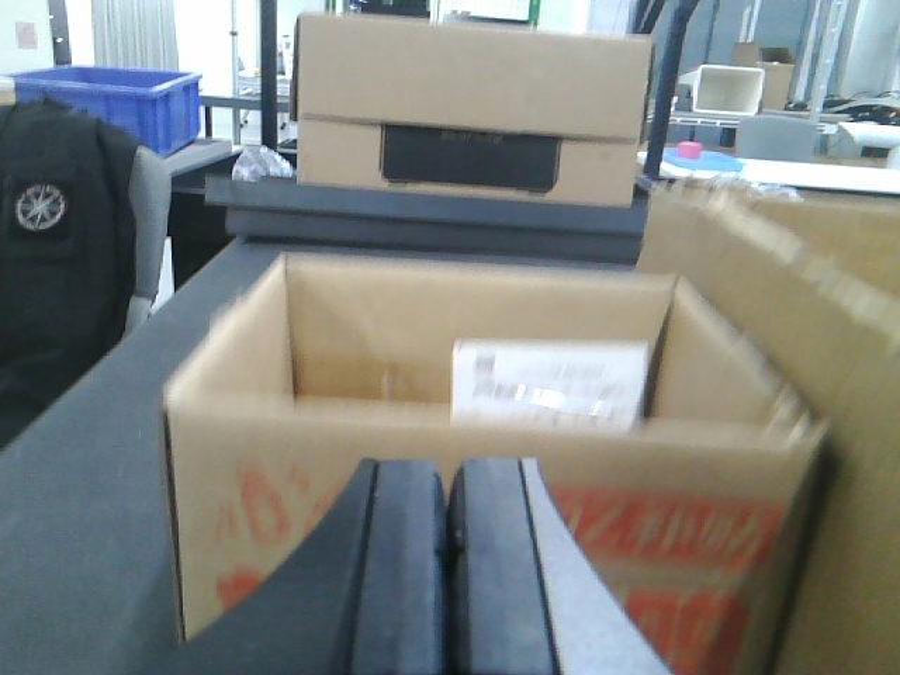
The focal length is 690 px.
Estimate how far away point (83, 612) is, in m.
0.329
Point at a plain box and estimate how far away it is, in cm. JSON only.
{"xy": [319, 373], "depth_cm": 37.0}
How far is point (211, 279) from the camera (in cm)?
79.1
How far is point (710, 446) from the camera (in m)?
0.218
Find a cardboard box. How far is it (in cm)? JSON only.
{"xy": [467, 108], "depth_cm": 89.9}
